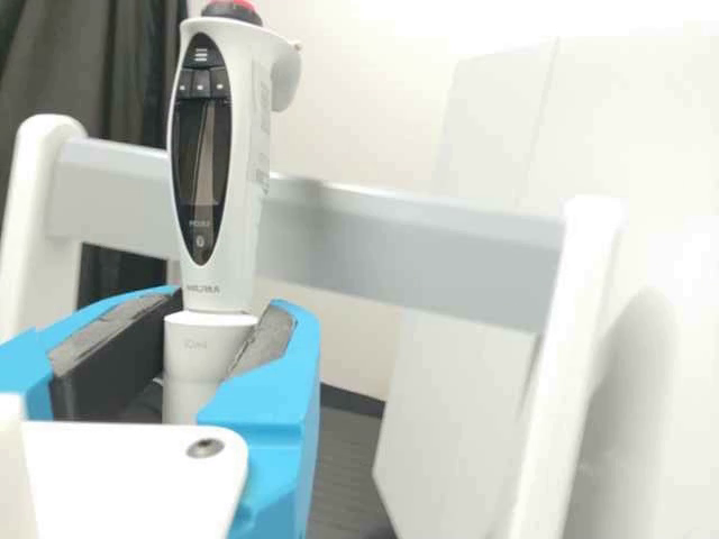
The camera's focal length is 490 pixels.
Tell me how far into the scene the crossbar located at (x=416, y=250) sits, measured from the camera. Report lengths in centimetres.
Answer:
21.9 centimetres
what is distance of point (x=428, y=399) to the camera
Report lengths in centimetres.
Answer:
43.0 centimetres
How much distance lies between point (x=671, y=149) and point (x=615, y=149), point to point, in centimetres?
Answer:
3.3 centimetres
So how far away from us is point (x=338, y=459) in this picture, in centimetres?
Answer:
63.8 centimetres
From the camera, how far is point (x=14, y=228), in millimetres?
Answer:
249 millimetres
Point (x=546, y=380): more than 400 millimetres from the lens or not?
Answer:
No
